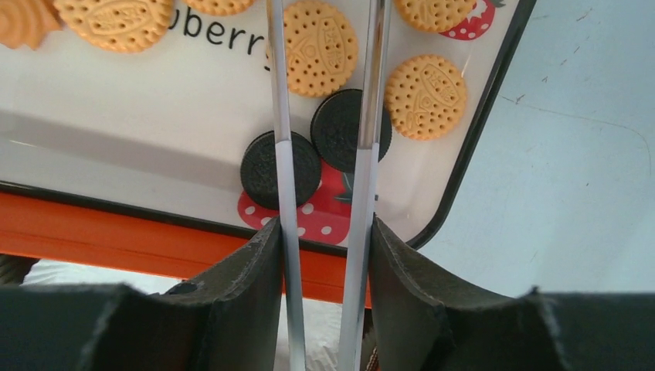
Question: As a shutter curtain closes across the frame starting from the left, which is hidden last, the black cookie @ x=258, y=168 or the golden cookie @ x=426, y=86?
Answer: the golden cookie

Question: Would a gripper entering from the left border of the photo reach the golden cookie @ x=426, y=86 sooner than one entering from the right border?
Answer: no

